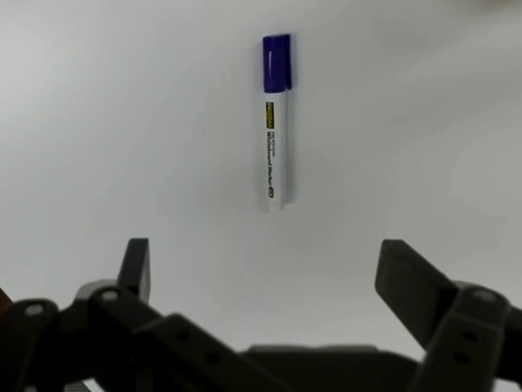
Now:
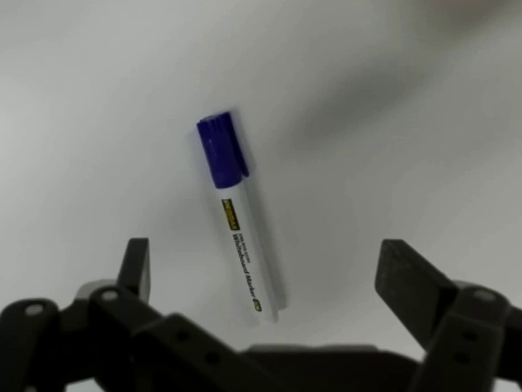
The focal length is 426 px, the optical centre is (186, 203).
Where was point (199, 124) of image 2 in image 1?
[265, 38]
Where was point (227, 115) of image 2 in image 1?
[287, 36]
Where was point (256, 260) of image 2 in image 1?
[279, 156]
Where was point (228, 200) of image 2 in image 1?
[271, 103]
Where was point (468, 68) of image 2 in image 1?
[480, 39]
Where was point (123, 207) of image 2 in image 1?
[189, 94]
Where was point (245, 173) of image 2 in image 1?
[289, 87]
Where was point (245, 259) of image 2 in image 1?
[271, 153]
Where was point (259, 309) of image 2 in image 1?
[272, 196]
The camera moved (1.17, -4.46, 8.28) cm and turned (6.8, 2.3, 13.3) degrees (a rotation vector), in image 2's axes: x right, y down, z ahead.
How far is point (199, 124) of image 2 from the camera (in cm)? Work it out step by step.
Match in image 1: (265, 38)
Lens distortion: small
Corrected for the turn = (265, 38) rotated by (-6.8, -2.3, -13.3) degrees = (212, 83)
Disparity in y = 83 - 124 = -41 px
Pixels from centre = 83 - 203 = -120 px
Depth = (focal length * move down - pixels from centre * move ahead) / disparity = (426 * (-4.46) - (-120) * 8.28) / (-41) = (-1899.96 - (-993.6)) / (-41) = -906.36 / (-41) = 22.1 cm
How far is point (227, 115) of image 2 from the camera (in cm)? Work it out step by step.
Match in image 1: (287, 36)
Lens distortion: small
Corrected for the turn = (287, 36) rotated by (-6.8, -2.3, -13.3) degrees = (232, 77)
Disparity in y = 77 - 115 = -38 px
Pixels from centre = 77 - 203 = -126 px
Depth = (focal length * move down - pixels from centre * move ahead) / disparity = (426 * (-4.46) - (-126) * 8.28) / (-38) = (-1899.96 - (-1043.28)) / (-38) = -856.68 / (-38) = 22.5 cm
